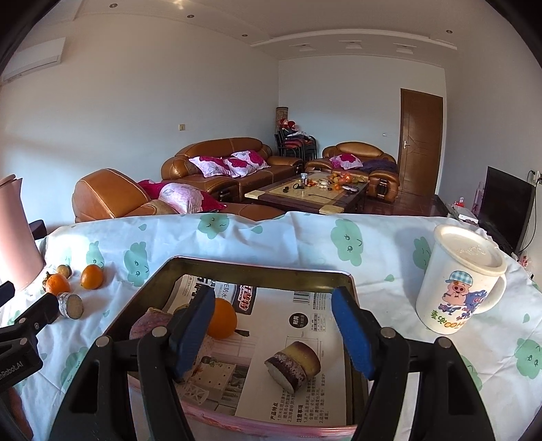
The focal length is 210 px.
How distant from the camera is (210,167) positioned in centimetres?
226.8

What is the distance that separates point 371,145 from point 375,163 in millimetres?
582

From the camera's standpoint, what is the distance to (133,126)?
1.893 metres

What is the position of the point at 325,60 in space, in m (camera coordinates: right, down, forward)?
(1.121, -3.368, 3.375)

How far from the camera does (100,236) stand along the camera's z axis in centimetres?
25.5

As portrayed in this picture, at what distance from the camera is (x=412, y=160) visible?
332.3 centimetres

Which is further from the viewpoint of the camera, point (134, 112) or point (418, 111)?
point (418, 111)

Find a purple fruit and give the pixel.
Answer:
[148, 326]

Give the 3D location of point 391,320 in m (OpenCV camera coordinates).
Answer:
(0.130, 0.105, 0.182)

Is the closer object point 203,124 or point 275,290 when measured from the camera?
point 275,290

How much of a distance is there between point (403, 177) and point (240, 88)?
347.4 centimetres

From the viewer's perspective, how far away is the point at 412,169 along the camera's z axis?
338.1 centimetres

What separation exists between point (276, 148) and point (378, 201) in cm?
230.9

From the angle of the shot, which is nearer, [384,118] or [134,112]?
[134,112]

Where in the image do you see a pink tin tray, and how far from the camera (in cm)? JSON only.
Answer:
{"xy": [267, 277], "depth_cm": 21.5}

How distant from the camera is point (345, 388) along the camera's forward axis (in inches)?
4.66

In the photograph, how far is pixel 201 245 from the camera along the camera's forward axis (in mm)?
250

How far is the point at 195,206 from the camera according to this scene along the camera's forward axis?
1301 millimetres

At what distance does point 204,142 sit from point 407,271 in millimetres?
2903
